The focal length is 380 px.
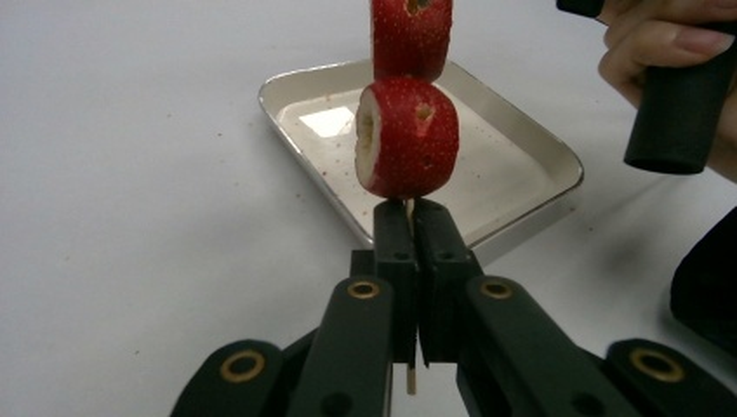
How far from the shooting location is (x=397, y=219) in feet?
0.30

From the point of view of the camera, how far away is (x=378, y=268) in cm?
7.6

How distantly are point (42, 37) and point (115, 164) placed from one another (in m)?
0.14

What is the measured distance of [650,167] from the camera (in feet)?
0.47

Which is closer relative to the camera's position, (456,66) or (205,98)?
(205,98)

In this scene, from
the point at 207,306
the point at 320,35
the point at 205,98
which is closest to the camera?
the point at 207,306

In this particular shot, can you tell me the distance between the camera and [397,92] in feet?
0.28

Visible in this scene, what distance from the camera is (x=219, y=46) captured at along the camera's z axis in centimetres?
27.1

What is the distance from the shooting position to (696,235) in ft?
0.72

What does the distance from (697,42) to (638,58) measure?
0.02 m

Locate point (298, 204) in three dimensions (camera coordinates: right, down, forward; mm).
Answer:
(-33, -2, 183)

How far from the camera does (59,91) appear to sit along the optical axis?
8.23 inches

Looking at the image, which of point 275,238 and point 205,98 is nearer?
point 275,238

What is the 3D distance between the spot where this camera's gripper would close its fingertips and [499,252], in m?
0.09

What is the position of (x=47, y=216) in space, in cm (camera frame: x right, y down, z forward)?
(-13.3, 0.4, 15.5)

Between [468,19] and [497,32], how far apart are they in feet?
0.11

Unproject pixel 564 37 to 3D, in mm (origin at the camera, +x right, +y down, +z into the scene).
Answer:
(219, -190, 415)

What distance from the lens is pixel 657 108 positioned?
13.5cm

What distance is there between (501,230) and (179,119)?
18.1 cm

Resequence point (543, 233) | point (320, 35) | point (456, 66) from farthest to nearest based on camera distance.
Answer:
point (320, 35) → point (456, 66) → point (543, 233)

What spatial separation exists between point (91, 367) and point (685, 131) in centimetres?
21.5

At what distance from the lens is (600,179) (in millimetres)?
242

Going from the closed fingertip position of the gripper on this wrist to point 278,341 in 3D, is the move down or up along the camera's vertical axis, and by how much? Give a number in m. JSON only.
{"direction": "down", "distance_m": 0.042}

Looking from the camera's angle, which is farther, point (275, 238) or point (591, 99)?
point (591, 99)

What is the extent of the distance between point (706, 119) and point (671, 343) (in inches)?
3.92

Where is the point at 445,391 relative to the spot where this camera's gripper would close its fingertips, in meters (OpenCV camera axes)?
(0.018, 0.059, 0.022)

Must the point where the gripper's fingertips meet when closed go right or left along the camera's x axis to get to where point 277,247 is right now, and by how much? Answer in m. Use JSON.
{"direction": "left", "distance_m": 0.050}
